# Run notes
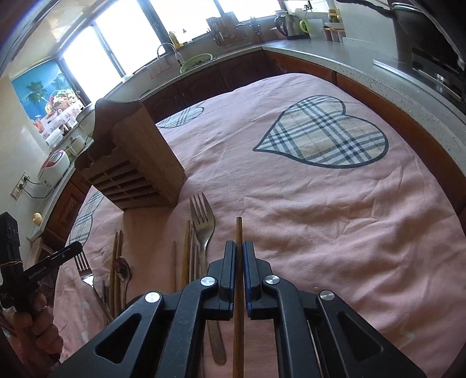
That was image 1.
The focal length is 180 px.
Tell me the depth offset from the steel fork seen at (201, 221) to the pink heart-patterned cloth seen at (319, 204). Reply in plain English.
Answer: Depth difference is -4.3 cm.
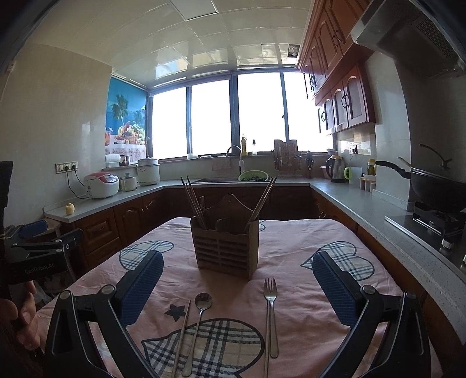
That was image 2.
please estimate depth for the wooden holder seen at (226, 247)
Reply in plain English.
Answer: The camera is 39.0 cm from the wooden holder seen at (226, 247).
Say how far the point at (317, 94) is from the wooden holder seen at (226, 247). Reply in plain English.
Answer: I get 184.6 cm.
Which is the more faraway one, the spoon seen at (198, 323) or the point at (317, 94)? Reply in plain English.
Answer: The farther one is the point at (317, 94).
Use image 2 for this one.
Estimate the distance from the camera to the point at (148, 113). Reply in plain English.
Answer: Approximately 230.1 cm.
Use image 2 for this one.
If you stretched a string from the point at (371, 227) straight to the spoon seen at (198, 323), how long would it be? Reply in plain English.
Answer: Approximately 58.7 cm.
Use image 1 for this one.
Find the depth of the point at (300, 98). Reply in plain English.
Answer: 31.3 cm or so.
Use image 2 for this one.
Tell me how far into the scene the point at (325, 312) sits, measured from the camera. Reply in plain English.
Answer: Around 24.9 cm.
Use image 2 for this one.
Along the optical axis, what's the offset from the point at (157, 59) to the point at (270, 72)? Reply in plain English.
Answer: Estimated 48.1 cm.
